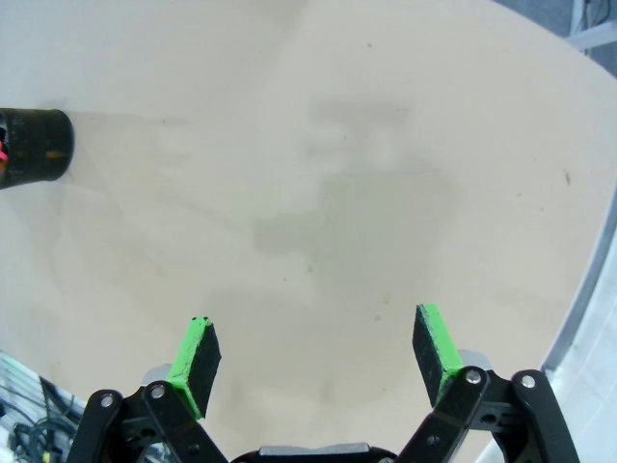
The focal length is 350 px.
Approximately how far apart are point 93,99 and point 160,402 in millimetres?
334

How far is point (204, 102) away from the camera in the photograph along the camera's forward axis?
291 millimetres

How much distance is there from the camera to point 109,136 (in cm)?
30.1

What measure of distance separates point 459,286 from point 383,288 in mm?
77

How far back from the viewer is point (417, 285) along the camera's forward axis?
321mm

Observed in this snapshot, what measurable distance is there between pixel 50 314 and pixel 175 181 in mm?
259

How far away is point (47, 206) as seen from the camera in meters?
0.320

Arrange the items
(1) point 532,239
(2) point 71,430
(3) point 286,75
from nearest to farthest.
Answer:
(3) point 286,75 < (1) point 532,239 < (2) point 71,430

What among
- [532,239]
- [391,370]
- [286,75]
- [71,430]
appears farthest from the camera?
[71,430]

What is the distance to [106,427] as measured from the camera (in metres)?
0.071

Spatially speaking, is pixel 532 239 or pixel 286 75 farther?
pixel 532 239

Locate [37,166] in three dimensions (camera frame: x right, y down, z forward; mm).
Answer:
(-259, -69, 256)

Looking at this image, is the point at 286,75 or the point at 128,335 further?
the point at 128,335

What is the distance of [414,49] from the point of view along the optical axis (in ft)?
0.892

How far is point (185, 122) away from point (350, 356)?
279mm

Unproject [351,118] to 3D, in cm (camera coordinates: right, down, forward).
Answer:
(3.7, -10.4, 29.0)

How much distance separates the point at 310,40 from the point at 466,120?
15.6 centimetres

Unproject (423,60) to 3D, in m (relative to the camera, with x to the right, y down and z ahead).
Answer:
(0.102, -0.159, 0.274)

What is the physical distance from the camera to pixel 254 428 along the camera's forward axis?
372 mm

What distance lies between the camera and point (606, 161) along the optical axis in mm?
281

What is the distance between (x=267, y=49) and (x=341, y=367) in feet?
1.040

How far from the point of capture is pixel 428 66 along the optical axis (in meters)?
0.275

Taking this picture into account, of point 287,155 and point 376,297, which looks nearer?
point 287,155
